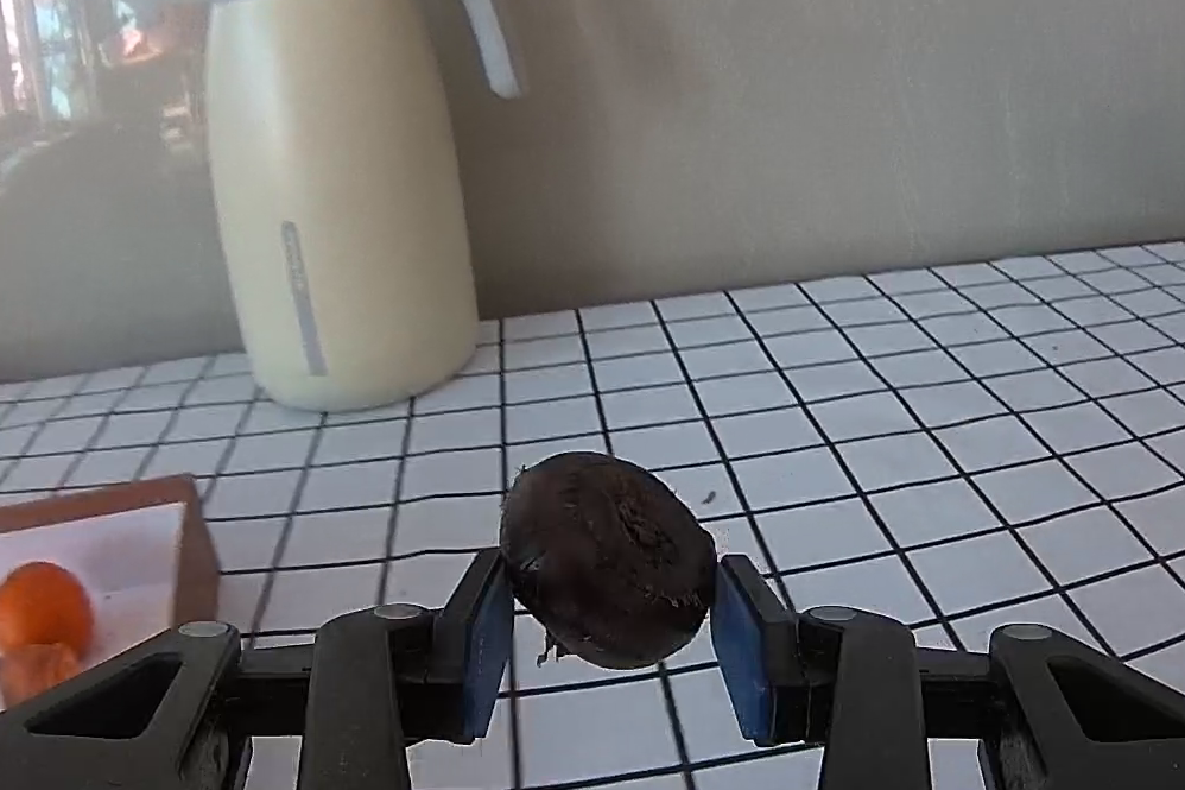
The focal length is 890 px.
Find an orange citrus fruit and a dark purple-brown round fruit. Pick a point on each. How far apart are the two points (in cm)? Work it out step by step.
Orange citrus fruit: at (37, 605), depth ≈ 25.6 cm
Dark purple-brown round fruit: at (612, 561), depth ≈ 13.9 cm
Gap in the image plane ≈ 20.9 cm
Depth gap = 25.6 - 13.9 = 11.7 cm
Total distance = √(gap in the image plane² + depth gap²) = √(20.9² + 11.7²) = 24.0 cm
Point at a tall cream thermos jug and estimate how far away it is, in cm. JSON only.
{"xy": [328, 121], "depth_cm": 39.6}
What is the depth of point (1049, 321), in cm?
48.5
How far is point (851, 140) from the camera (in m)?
0.572
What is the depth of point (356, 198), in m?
0.412
